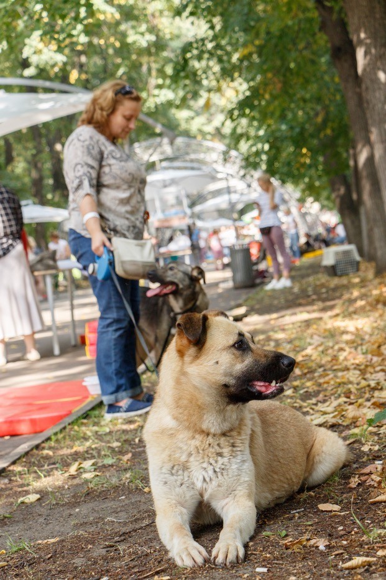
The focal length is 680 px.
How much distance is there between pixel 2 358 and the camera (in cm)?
999

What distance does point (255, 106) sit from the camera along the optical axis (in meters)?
16.8

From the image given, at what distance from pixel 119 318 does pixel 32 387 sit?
214 cm

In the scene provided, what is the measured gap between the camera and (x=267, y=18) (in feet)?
44.3

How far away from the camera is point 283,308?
41.0 ft

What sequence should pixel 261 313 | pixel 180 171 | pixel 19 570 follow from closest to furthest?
pixel 19 570 < pixel 261 313 < pixel 180 171

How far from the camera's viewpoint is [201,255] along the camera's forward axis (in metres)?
35.0

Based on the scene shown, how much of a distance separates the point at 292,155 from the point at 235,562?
705 inches

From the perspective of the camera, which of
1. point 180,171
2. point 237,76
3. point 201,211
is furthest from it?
point 201,211

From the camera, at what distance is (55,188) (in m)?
32.7

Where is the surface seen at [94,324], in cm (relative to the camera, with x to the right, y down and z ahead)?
(-120, 42, 827)

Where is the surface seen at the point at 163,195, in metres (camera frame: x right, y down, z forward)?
(-1.30, -4.12, 29.34)

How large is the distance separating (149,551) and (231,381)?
2.98 feet

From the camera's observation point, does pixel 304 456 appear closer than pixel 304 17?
Yes

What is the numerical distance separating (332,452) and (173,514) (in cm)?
115

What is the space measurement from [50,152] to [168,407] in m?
30.7

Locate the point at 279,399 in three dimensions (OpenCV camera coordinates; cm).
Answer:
(80, 101, 628)

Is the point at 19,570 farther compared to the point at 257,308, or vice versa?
the point at 257,308

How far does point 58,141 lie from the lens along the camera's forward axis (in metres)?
32.8

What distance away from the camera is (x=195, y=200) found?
44.8 metres

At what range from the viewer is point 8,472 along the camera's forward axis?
17.1ft

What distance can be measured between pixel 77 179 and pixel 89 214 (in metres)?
0.38

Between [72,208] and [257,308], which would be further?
[257,308]
